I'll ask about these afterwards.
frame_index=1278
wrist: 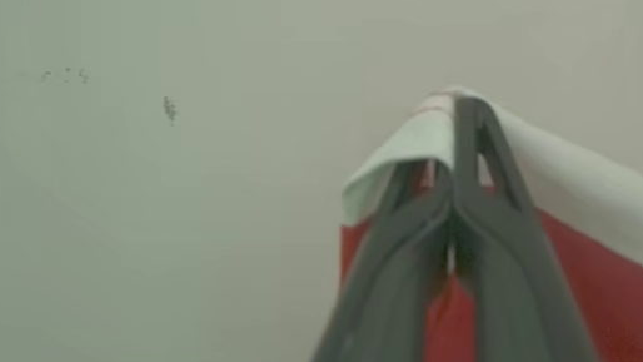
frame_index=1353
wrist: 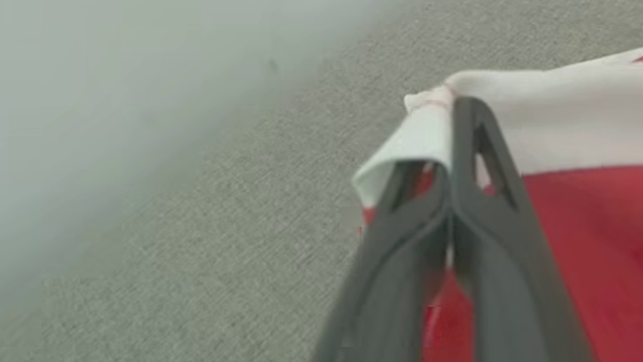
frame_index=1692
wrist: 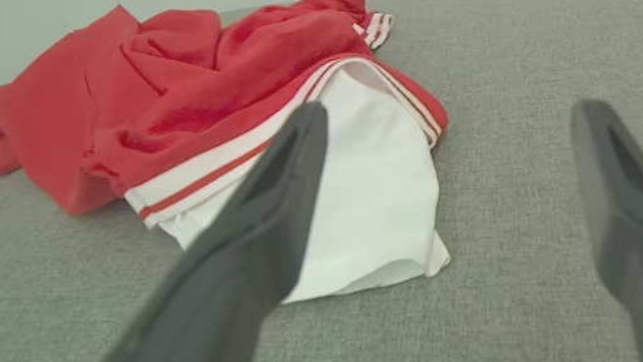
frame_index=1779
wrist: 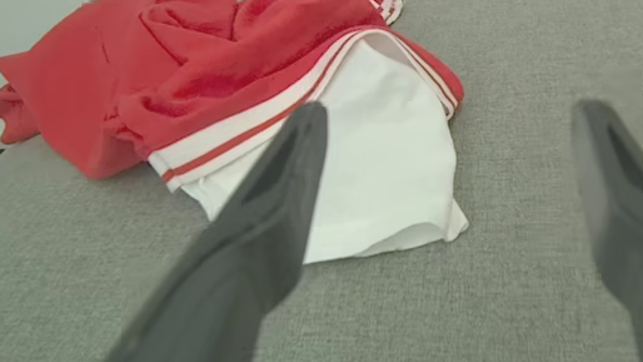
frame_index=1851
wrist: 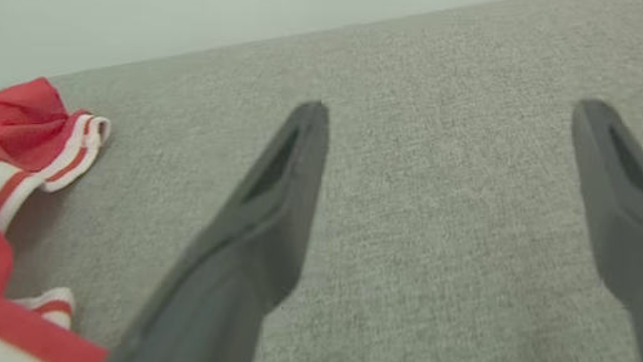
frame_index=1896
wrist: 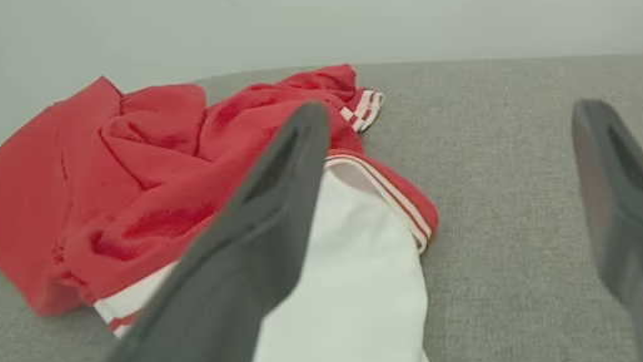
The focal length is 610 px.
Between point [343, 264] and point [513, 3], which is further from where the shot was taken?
Point [513, 3].

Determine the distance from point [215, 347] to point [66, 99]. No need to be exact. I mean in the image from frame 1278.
125 mm.

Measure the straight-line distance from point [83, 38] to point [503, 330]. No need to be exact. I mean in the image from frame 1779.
316 mm.

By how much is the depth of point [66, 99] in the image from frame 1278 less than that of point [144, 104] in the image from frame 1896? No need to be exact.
147 mm.

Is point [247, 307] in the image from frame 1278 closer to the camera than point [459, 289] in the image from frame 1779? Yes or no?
No.

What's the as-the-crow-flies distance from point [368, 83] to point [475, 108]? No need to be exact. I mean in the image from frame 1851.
57 mm.

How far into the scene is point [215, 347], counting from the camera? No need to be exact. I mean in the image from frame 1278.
296 mm.

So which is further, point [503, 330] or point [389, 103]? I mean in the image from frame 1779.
Point [389, 103].

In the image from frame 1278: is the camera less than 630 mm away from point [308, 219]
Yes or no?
Yes.

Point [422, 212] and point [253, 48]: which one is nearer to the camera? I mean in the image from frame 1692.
Point [422, 212].

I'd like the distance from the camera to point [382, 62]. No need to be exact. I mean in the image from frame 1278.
280 mm.

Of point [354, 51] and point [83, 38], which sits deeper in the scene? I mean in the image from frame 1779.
Point [83, 38].

